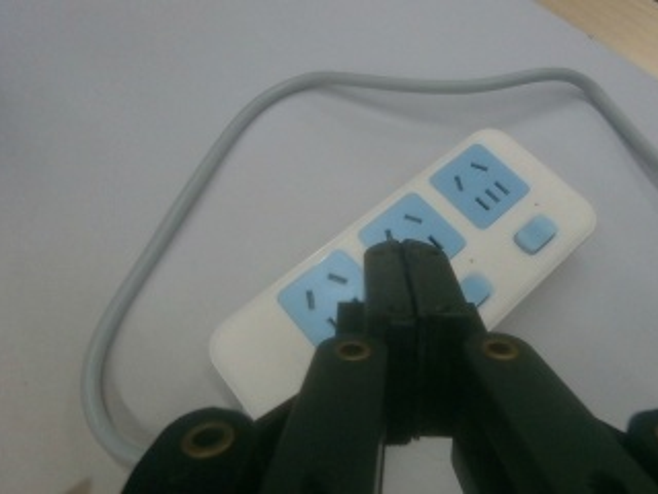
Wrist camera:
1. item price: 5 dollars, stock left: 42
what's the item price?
the item price is 5 dollars.
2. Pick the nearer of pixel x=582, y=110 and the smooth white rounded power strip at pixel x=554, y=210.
the smooth white rounded power strip at pixel x=554, y=210
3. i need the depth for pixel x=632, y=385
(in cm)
18.7 centimeters
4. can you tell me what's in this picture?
a white power strip with blue socket panels and a grey cable lies on a light grey surface, with a dark gripper in front of it.
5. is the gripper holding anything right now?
no, it looks empty
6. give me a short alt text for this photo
a dark robot gripper hovers over a white and blue item with a grey cord on a pale surface.
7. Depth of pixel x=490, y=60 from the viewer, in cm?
27.0 centimeters
